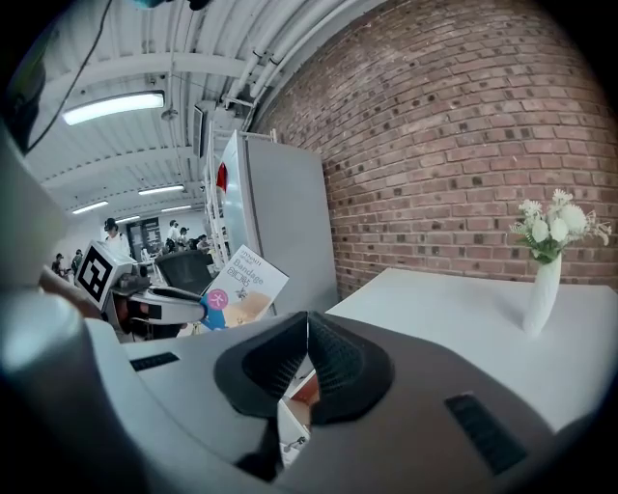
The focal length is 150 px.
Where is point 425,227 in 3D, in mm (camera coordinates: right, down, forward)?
(541, -74, 573)

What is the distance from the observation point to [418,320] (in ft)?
1.128

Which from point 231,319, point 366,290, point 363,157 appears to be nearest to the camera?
point 231,319

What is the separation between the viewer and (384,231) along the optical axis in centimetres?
73.8

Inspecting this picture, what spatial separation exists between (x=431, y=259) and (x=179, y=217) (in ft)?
16.776

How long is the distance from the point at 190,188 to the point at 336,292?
4833 millimetres

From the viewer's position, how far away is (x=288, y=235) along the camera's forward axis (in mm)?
741

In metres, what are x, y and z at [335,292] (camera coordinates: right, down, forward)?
(0.192, 0.360, 1.017)

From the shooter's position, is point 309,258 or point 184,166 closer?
point 309,258

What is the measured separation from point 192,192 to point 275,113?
12.447 feet

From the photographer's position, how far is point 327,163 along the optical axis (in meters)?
0.931

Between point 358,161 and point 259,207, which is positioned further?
point 358,161

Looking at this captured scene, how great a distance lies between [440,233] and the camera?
1.713 ft

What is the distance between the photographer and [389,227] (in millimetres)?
712

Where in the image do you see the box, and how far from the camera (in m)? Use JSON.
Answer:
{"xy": [242, 288], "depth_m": 0.189}

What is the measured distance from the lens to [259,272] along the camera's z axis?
0.653 feet

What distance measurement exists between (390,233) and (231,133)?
4.878 feet

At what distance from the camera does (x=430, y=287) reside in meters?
0.483
